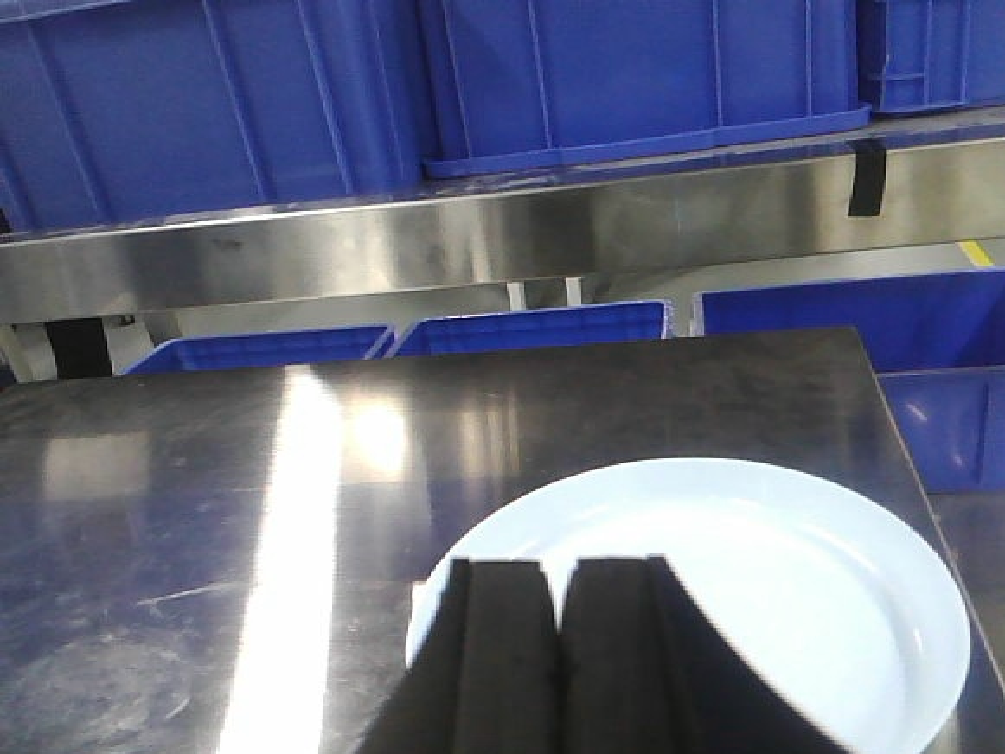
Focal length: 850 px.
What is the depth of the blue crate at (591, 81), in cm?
66.2
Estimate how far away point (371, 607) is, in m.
0.35
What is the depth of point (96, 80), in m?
0.59
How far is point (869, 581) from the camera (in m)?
0.31
